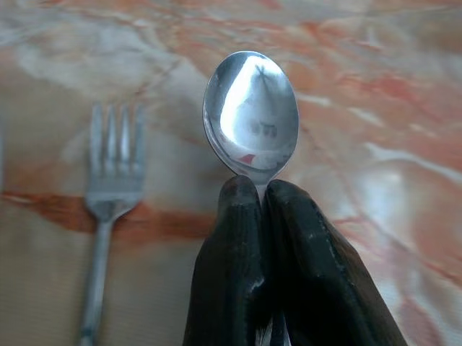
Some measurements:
Jaw opening for the spoon?
Options: 0.023m | 0.049m
0.049m
